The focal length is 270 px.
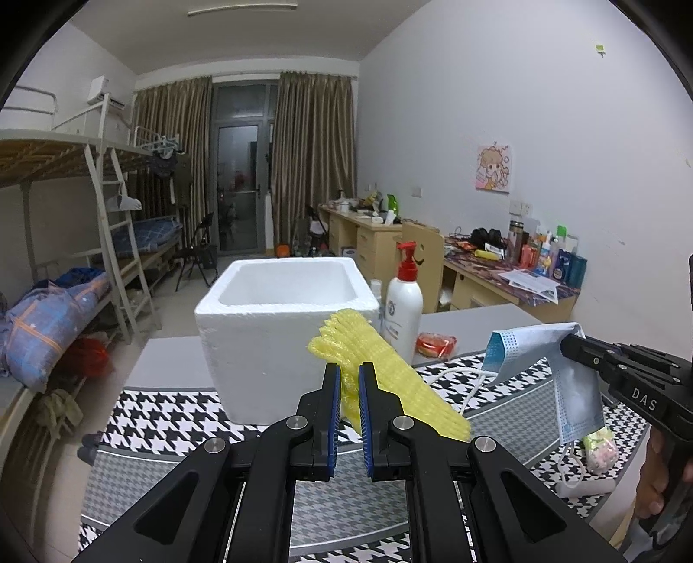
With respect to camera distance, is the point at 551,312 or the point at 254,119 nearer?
the point at 551,312

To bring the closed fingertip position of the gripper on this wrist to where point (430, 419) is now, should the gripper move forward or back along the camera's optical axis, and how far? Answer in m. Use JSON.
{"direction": "back", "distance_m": 0.026}

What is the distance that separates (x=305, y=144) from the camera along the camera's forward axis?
3.15 m

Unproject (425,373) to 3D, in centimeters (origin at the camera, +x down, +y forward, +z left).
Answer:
(11.4, 40.5, -12.4)

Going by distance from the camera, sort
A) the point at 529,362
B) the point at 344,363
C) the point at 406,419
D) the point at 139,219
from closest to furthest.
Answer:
the point at 406,419 < the point at 344,363 < the point at 529,362 < the point at 139,219

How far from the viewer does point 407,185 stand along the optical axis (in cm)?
230.6

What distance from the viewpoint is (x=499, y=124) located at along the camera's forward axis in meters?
1.16

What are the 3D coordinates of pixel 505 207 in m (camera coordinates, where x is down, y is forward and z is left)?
(-0.556, 1.307, -0.929)

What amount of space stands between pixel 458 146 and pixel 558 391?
1939mm

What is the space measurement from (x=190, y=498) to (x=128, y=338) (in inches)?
85.45

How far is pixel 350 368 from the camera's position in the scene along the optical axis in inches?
4.58

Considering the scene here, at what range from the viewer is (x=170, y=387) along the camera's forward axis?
1.067ft

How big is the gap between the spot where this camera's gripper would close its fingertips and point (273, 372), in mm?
153

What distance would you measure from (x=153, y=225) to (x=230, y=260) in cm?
120.9

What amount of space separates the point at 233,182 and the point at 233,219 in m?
0.54

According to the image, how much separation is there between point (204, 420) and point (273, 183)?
3.52m

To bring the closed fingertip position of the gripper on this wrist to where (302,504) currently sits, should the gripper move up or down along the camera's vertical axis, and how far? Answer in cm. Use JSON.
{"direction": "down", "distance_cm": 16.3}

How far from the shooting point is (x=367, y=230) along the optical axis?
194.1 centimetres

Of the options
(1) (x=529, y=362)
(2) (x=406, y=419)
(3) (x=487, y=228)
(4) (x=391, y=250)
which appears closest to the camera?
(2) (x=406, y=419)

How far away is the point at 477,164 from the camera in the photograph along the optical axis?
1434 mm

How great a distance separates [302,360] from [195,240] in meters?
3.47

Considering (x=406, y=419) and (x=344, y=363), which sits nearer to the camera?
(x=406, y=419)

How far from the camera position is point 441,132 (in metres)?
1.70

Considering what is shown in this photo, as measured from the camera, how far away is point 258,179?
10.846 ft

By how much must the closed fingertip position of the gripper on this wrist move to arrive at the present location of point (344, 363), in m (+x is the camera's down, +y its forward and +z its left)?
(-0.007, -0.012, 0.002)

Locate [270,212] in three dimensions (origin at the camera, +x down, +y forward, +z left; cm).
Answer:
(-124.7, 346.8, 108.9)

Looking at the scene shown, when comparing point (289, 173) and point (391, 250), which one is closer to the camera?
point (391, 250)
